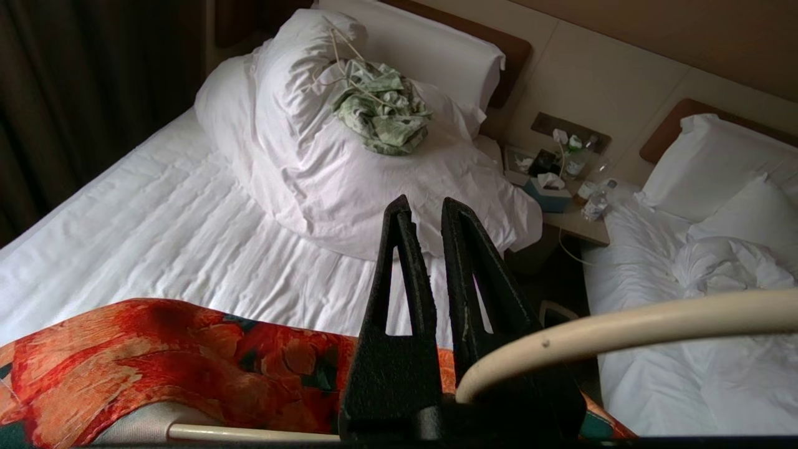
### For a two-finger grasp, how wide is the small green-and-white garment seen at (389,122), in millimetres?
Around 282 millimetres.

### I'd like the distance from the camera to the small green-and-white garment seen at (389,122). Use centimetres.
Around 102.8 centimetres.

